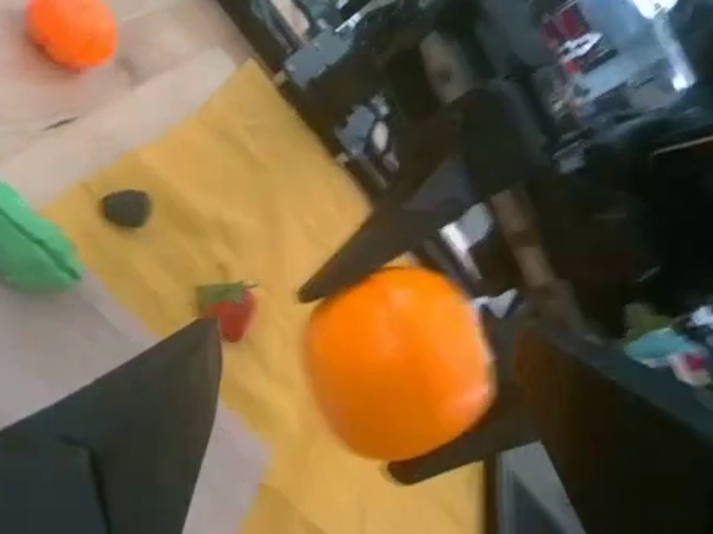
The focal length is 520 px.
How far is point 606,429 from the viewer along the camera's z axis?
73 millimetres

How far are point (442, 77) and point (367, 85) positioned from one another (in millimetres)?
395

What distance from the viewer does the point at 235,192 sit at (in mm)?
401

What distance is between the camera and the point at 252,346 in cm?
34.6

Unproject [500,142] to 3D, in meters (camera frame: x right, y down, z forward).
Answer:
(0.042, -0.037, 0.157)

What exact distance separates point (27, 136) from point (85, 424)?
0.889 ft

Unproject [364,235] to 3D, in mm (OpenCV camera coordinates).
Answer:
(2, -10, 161)

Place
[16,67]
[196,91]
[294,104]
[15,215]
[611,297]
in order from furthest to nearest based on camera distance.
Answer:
[294,104] → [196,91] → [16,67] → [15,215] → [611,297]

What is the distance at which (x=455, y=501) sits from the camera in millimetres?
480

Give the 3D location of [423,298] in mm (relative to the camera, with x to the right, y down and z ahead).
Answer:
(17, 8, 142)

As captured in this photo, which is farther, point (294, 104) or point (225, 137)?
point (294, 104)

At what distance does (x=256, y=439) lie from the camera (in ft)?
1.034

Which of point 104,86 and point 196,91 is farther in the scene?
point 196,91

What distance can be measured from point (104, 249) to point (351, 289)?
0.632ft

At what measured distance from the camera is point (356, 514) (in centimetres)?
36.3

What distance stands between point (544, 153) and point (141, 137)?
0.275 m

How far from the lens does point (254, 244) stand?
39.3 cm

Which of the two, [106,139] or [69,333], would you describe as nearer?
[69,333]

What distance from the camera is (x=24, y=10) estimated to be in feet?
0.983

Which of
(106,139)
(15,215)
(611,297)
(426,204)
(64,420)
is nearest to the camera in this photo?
(64,420)

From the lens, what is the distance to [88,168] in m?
0.293

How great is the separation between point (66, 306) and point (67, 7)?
0.593 ft

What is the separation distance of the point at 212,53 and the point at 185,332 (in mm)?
434
